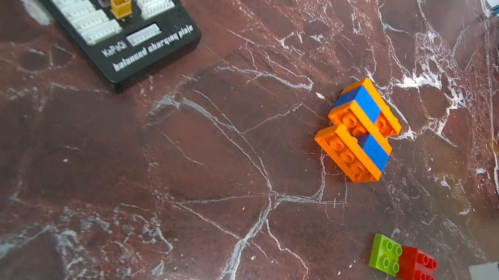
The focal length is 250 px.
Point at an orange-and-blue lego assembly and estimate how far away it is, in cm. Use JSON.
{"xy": [361, 117], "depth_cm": 23.0}
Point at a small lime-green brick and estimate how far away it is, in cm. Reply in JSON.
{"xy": [386, 251], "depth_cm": 25.8}
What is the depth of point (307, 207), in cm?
22.5
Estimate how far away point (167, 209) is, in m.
0.167
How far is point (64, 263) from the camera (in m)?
0.138
